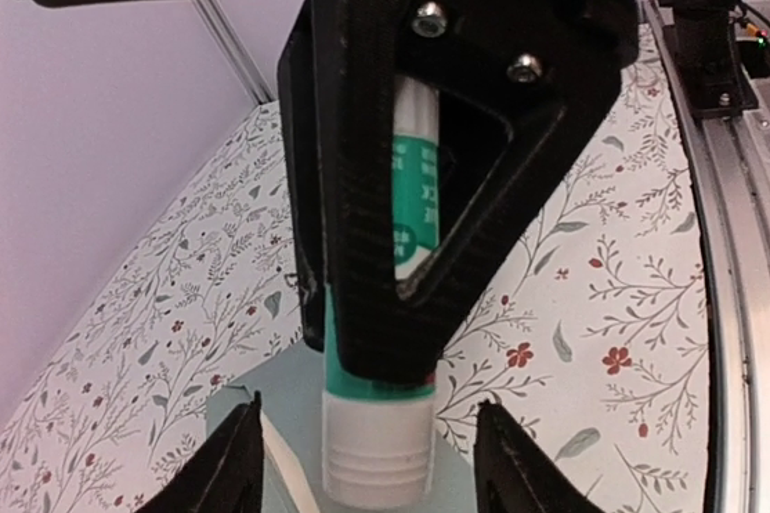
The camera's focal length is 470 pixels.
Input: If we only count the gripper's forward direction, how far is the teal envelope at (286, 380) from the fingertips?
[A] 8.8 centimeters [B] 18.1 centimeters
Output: B
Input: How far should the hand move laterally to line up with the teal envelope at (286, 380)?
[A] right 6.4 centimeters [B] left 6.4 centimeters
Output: B
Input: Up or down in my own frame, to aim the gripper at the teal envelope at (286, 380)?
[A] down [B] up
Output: A
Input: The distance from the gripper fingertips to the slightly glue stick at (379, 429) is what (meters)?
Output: 0.018 meters.
